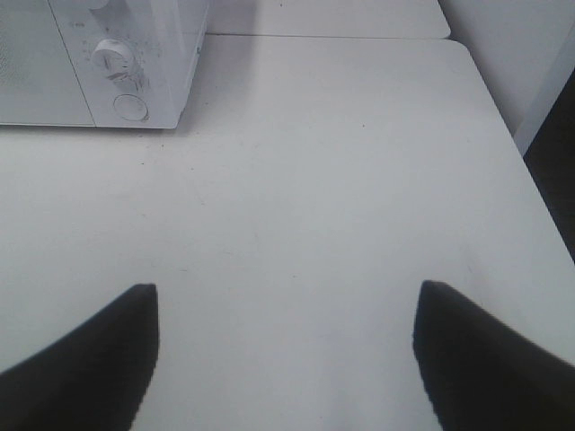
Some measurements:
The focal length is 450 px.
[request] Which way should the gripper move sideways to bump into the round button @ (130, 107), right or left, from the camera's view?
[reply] left
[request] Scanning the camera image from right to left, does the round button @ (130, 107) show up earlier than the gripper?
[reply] no
